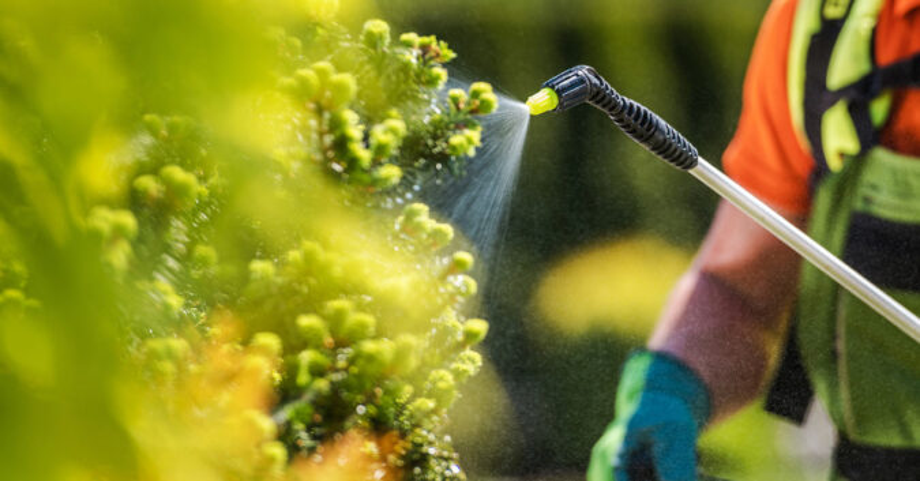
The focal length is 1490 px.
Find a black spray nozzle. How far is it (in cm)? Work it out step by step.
Location: (618, 112)
Endpoints: (547, 81), (698, 156)
Apparent size = sqrt((698 - 547)^2 + (156 - 81)^2) = 169 px
Actual size: about 13.0 cm
Distance = focal length * actual size / apparent size = 1490 * 13.0 / 169 = 114.6 cm
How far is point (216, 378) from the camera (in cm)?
126.9
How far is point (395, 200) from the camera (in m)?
1.389
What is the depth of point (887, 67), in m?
1.528
